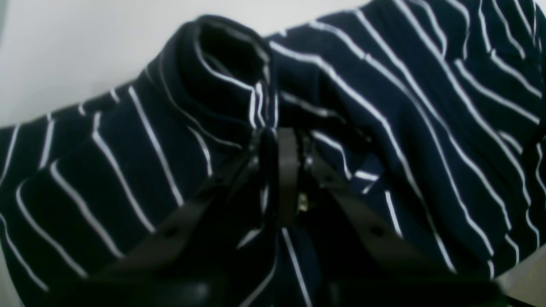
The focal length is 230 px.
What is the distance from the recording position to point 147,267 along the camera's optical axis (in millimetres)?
51

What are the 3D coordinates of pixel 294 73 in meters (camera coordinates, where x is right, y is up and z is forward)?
(0.011, 0.055, 0.154)

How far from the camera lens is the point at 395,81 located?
175mm

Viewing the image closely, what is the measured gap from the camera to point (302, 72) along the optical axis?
155 millimetres

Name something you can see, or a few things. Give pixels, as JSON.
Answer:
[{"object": "t-shirt", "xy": [405, 106]}]

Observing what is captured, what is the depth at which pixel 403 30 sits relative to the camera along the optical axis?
176mm

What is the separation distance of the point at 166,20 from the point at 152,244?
0.184 metres

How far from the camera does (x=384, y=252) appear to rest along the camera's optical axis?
0.055 m

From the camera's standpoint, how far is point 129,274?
50mm

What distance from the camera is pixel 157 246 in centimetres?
5.7

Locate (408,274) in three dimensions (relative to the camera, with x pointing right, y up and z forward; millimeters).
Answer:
(28, -26, 50)

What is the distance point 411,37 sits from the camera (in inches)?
6.96
